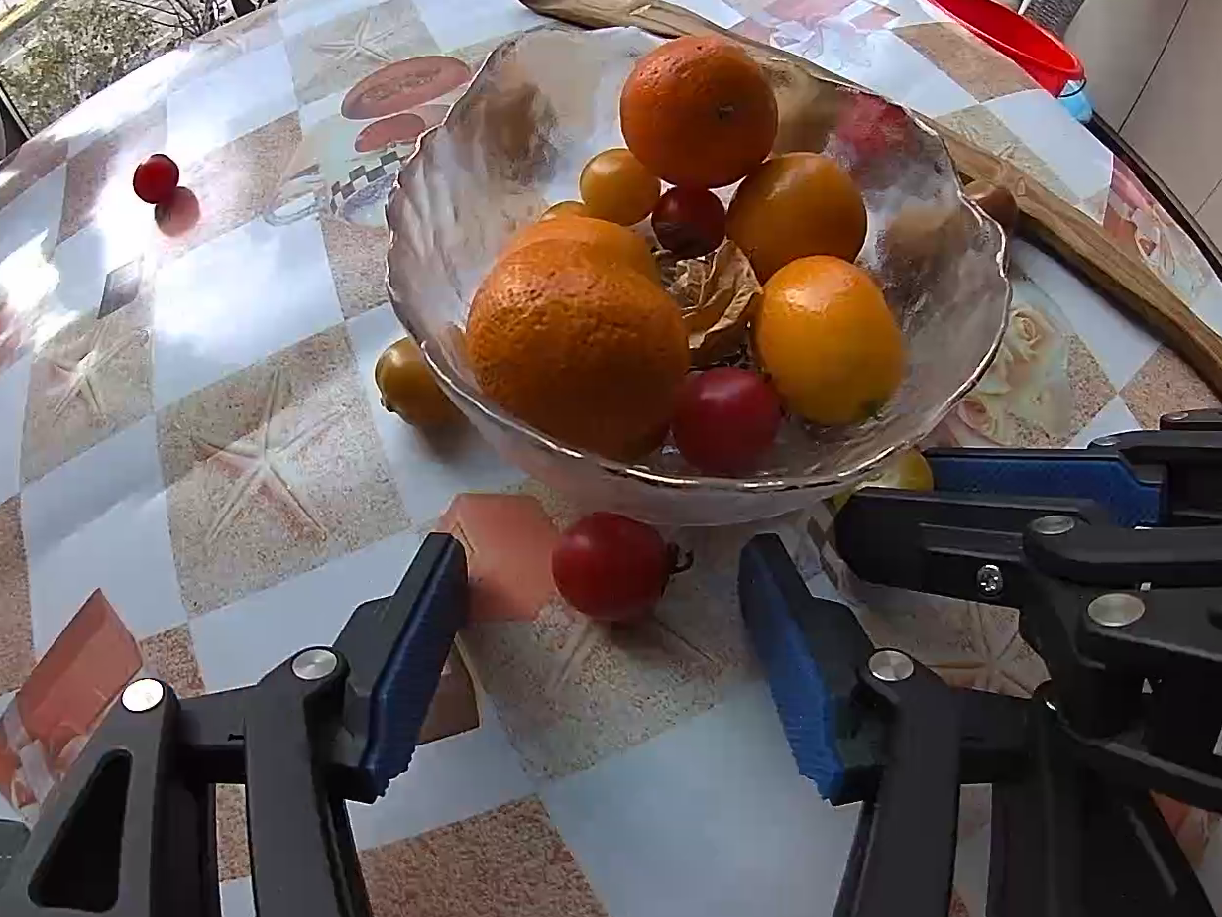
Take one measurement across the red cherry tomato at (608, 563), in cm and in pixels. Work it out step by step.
Actual size ≈ 2.2 cm
Edge pixels: (567, 528), (656, 603)
Size in the image = √((656 − 567)² + (603 − 528)²) = 116 px
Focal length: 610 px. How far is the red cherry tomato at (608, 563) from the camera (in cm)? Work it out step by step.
Distance = focal length × actual size ÷ size in the image = 610 × 2.2 ÷ 116 = 11.6 cm
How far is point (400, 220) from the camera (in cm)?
11.0
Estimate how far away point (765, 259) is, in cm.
13.3
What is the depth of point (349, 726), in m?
0.06
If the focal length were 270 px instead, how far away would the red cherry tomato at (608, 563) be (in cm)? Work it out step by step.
Distance = focal length × actual size ÷ size in the image = 270 × 2.2 ÷ 116 = 5.1 cm
